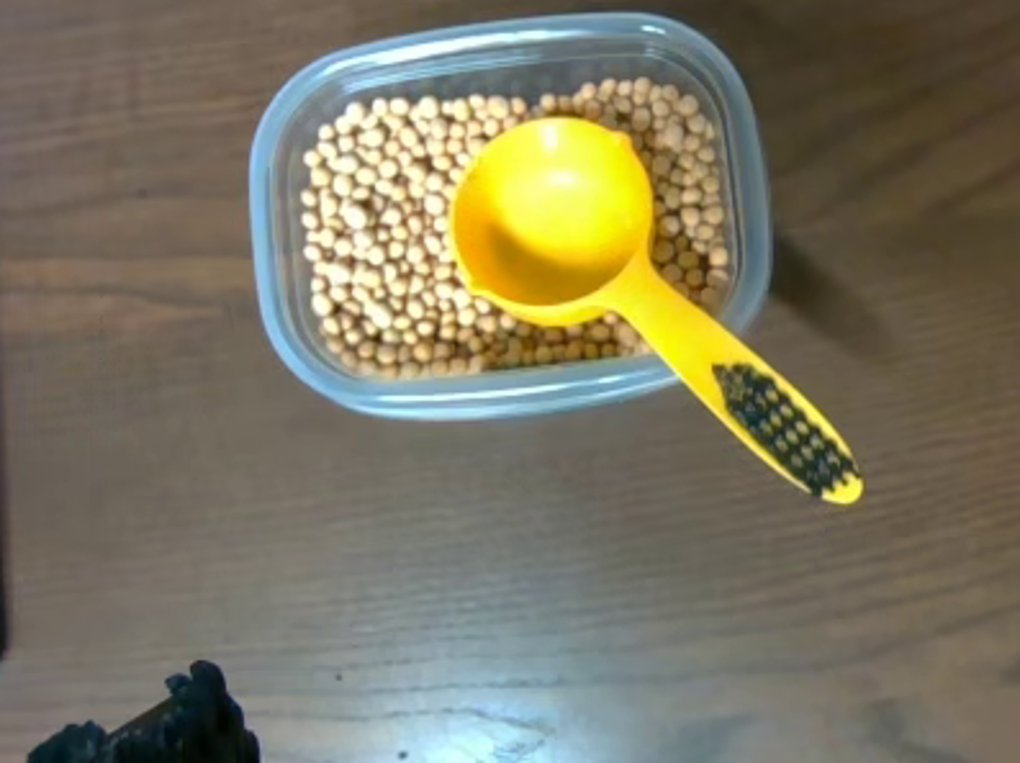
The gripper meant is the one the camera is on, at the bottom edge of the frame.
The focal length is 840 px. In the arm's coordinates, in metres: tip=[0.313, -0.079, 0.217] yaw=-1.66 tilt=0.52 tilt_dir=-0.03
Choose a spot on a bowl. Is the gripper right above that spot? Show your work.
Bowl: at (551, 52)
Where the gripper would land: (653, 561)
Gap right in the picture ≈ -0.033 m
Gap up in the picture ≈ 0.165 m
Picture right, in the arm's axes = (cos(yaw), sin(yaw)) = (cos(-1.66), sin(-1.66)) = (-0.089, -0.996)
Picture up, in the arm's axes = (-sin(yaw), cos(yaw)) = (0.996, -0.089)
Move = gap right * picture right + gap up * picture up = -0.033 * (-0.089, -0.996) + 0.165 * (0.996, -0.089) = (0.167, 0.018) m
New position = tip + move = (0.313, -0.079) + (0.167, 0.018) = (0.480, -0.061) m
Length of the move = sqrt(0.167^2 + 0.018^2) = 0.168 m
Lined up (within 0.02 m)? 0.168 >= 0.02, so no
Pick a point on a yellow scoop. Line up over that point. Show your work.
Yellow scoop: at (551, 206)
Where the gripper would land: (653, 561)
Gap right in the picture ≈ -0.033 m
Gap up in the picture ≈ 0.118 m
Picture right, in the arm's axes = (cos(yaw), sin(yaw)) = (cos(-1.66), sin(-1.66)) = (-0.089, -0.996)
Picture up, in the arm's axes = (-sin(yaw), cos(yaw)) = (0.996, -0.089)
Move = gap right * picture right + gap up * picture up = -0.033 * (-0.089, -0.996) + 0.118 * (0.996, -0.089) = (0.120, 0.022) m
New position = tip + move = (0.313, -0.079) + (0.120, 0.022) = (0.433, -0.057) m
Length of the move = sqrt(0.120^2 + 0.022^2) = 0.122 m
Lined up before moving (within 0.02 m)? 0.122 >= 0.02, so no
